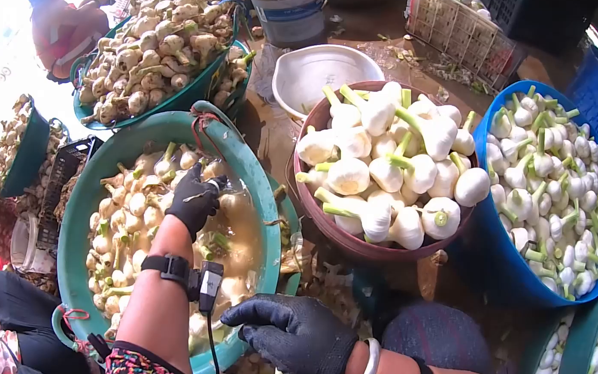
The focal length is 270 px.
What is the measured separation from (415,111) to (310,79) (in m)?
0.46

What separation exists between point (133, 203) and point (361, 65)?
66.8 centimetres

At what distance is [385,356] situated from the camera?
17.9cm

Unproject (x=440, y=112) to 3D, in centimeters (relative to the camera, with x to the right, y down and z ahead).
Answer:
(22.1, -12.0, 35.9)

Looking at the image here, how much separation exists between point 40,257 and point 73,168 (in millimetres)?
492

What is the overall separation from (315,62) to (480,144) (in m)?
0.50

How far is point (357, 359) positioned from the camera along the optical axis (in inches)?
6.57

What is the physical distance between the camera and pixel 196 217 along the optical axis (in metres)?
0.35

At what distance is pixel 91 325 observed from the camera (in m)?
0.37

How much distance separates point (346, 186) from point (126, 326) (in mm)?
324

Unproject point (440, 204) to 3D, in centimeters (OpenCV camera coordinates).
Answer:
(19.1, 2.0, 32.1)

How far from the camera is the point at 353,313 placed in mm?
588

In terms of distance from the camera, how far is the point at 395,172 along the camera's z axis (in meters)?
0.34

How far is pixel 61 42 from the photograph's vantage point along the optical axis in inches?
30.94

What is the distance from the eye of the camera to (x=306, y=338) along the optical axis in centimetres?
17.6

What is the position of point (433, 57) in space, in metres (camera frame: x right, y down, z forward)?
(0.615, -0.594, 0.986)

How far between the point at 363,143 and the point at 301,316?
0.25 metres

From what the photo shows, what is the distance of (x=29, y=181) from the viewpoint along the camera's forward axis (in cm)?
68.6
